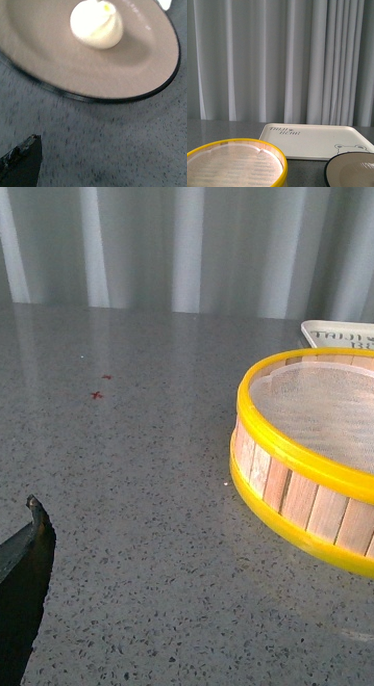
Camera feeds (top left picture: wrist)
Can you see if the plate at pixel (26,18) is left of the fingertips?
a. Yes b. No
a.
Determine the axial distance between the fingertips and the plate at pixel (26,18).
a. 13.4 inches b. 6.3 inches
b.
